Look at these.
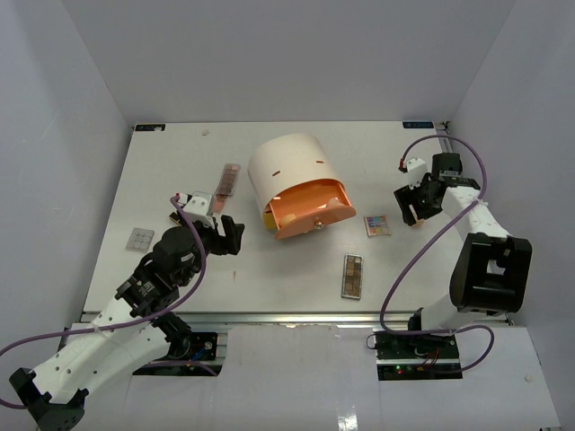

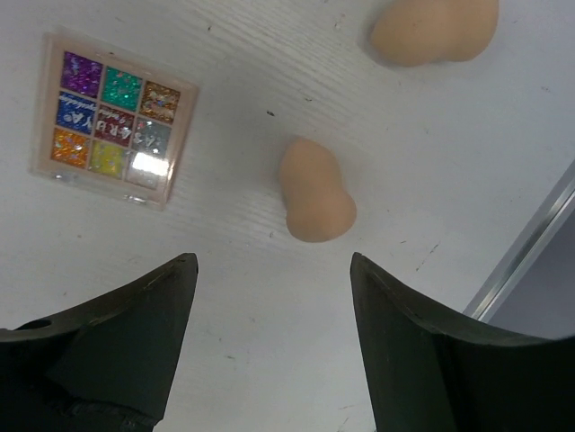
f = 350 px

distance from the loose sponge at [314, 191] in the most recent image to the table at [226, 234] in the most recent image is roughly 68 millimeters
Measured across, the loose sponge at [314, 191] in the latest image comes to 37 millimeters.
